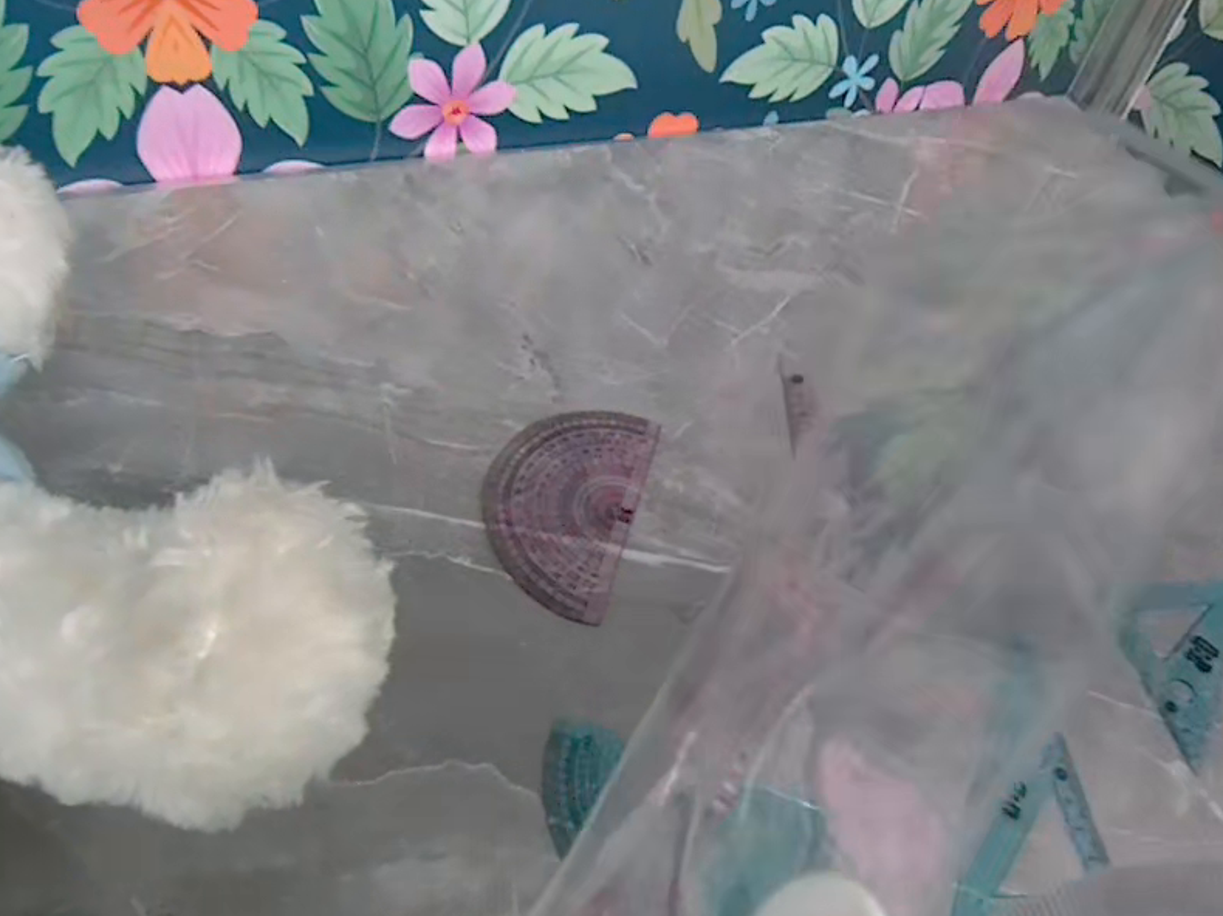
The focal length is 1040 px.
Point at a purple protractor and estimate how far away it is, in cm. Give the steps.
Pixel: (565, 478)
Opposite edges: (483, 481), (628, 526)
Apparent size = √((628 - 483)² + (526 - 481)²) = 152 px
True size ≈ 5.7 cm
Distance from the camera = focal length × true size / apparent size = 1040 × 5.7 / 152 = 39.0 cm
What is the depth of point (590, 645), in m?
0.36
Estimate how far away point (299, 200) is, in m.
0.46
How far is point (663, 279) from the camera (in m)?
0.49
